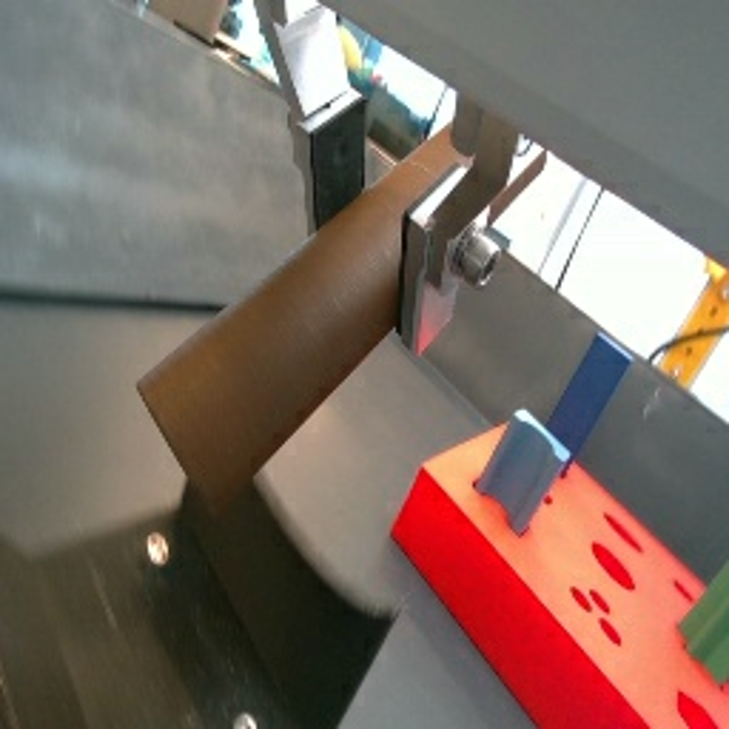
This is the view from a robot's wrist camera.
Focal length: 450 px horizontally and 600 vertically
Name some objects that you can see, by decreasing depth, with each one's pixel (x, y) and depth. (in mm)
- blue plastic piece: [605, 363]; 383 mm
- blue plastic piece: [528, 457]; 303 mm
- red block with holes: [579, 613]; 268 mm

